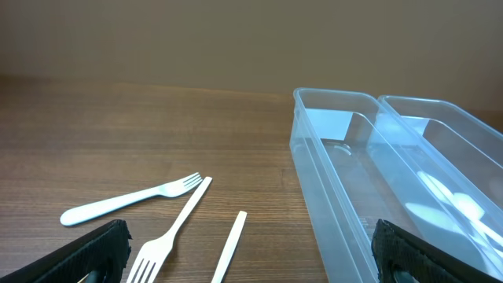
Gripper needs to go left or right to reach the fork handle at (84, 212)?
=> Left!
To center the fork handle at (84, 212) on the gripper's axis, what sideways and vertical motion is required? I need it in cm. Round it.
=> Move 19 centimetres left and 12 centimetres down.
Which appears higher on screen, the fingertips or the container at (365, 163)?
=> The container at (365, 163) is higher in the image.
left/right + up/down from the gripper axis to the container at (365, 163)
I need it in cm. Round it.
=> Move the gripper 19 centimetres right and 14 centimetres down.
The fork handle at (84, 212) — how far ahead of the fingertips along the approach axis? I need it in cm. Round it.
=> 15 centimetres ahead.
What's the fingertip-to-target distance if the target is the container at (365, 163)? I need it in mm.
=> Something like 376 millimetres.
